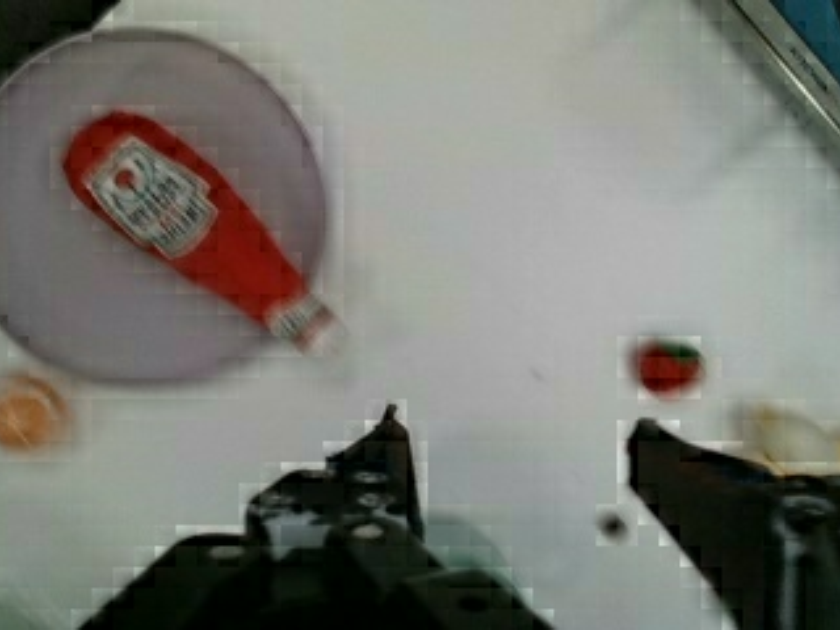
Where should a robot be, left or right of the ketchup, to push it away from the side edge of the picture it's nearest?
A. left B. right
A.
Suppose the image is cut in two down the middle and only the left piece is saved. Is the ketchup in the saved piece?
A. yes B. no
A.
